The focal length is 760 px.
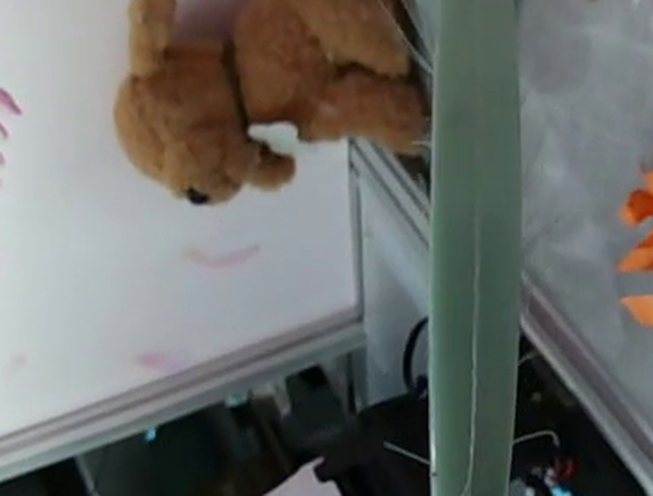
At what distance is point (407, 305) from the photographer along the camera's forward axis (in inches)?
26.67

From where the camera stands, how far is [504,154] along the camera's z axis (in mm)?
76

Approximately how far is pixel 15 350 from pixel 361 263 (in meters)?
0.371

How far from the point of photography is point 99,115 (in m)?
0.569

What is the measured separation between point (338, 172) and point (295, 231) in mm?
74

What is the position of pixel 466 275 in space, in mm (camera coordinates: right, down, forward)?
(14, 3, 76)

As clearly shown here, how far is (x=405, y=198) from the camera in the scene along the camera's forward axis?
1.971 feet

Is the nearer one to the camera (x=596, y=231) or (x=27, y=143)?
(x=596, y=231)

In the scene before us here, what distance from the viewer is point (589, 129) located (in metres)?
0.340

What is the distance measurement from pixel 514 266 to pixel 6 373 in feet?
2.388

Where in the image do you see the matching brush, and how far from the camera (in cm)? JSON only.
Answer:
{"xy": [471, 200], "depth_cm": 7.6}

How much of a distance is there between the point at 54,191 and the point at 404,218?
29.5 centimetres

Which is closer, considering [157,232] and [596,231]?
[596,231]

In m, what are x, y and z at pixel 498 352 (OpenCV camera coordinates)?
(0.018, 0.011, 0.077)

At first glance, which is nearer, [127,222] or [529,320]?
[529,320]

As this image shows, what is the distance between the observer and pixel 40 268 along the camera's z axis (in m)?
0.642

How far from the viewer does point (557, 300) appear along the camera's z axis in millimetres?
423

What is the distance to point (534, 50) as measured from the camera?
362mm
